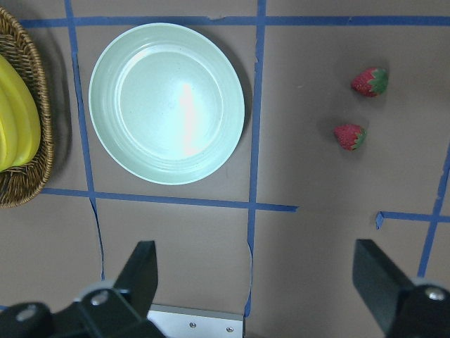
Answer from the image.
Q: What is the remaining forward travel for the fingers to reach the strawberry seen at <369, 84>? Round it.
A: 22 cm
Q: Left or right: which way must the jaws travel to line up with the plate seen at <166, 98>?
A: left
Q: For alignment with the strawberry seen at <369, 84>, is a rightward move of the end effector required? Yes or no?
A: yes
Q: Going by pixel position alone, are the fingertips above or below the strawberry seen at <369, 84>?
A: below
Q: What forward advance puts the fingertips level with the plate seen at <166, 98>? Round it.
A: 27 cm
